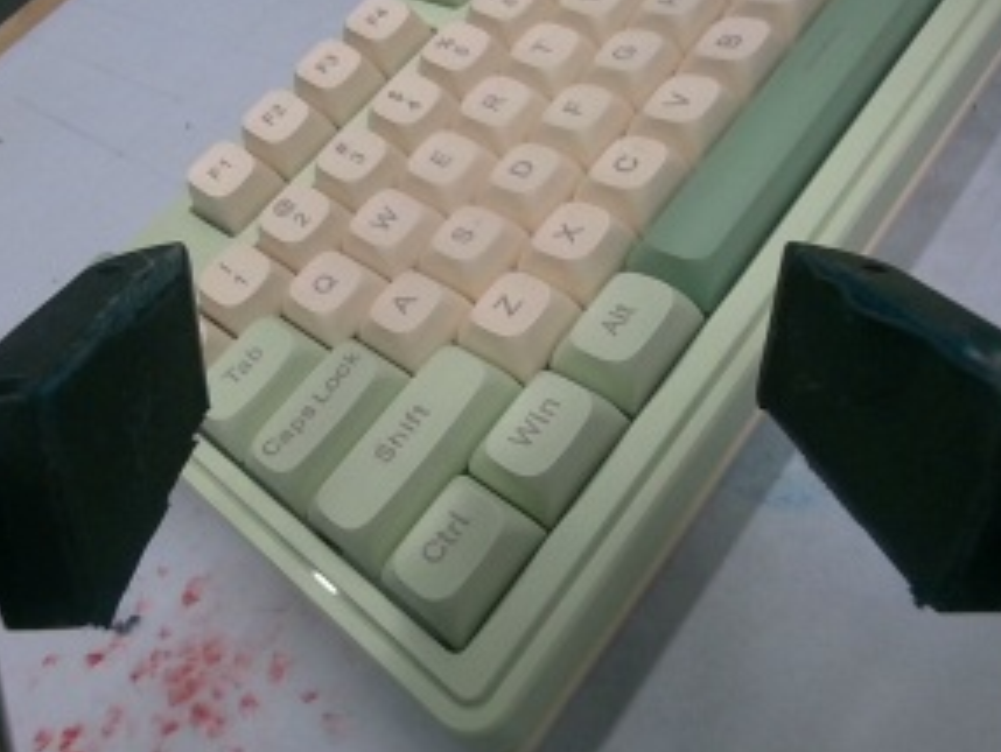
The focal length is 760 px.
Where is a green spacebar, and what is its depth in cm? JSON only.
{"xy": [708, 229], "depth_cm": 13.5}
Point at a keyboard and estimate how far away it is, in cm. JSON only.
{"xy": [628, 103], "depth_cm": 16.1}
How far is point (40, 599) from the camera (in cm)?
7.4
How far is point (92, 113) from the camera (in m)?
0.30
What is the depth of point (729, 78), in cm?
15.3
